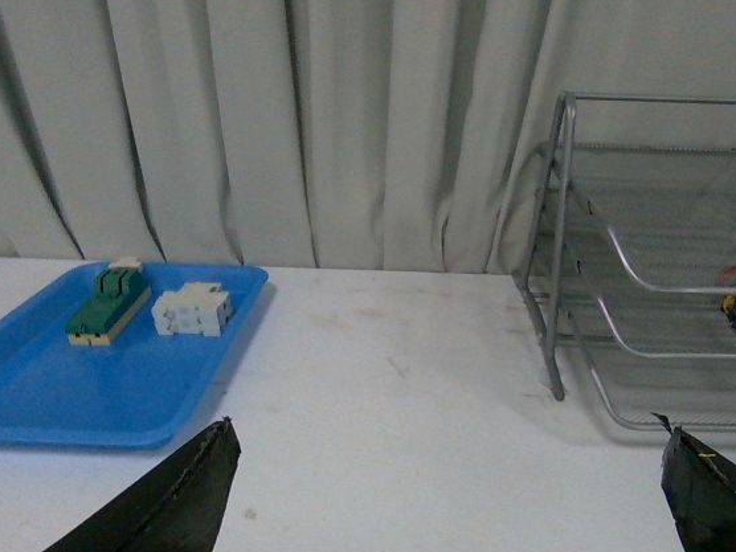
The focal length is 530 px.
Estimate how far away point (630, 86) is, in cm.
59.8
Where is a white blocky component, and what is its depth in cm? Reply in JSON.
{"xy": [192, 311], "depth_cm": 57.6}
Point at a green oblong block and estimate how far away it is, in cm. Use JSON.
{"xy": [107, 309], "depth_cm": 58.6}
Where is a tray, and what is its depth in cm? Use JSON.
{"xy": [52, 385], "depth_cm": 52.4}
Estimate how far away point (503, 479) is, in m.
0.431
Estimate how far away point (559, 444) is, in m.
0.467
